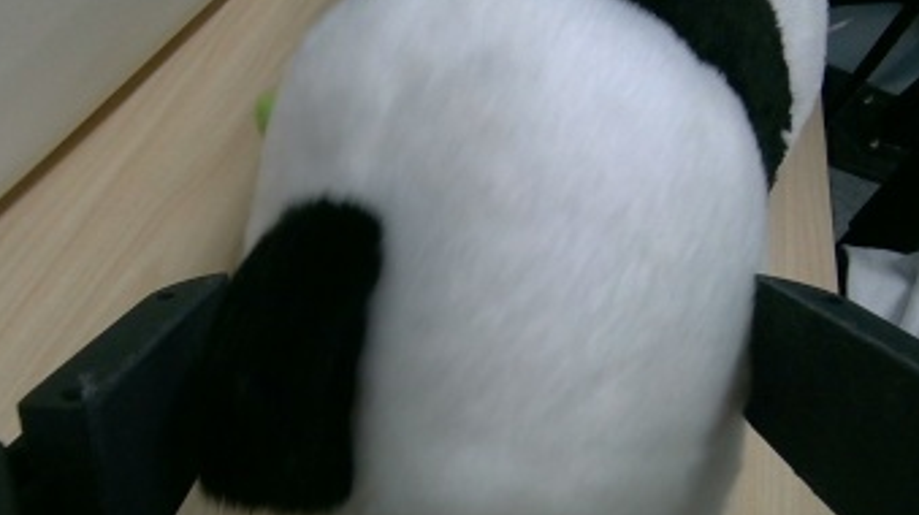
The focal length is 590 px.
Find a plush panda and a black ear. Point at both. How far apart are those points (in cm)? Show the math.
Plush panda: pixel (475, 378), depth ≈ 8.8 cm
Black ear: pixel (280, 372), depth ≈ 8.1 cm
Gap across the image ≈ 2.7 cm
Depth gap = 8.8 − 8.1 = 0.7 cm
Distance = √(gap across the image² + depth gap²) = √(2.7² + 0.7²) = 2.8 cm
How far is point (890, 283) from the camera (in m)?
0.35
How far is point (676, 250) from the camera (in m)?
0.10
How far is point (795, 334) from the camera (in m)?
0.08
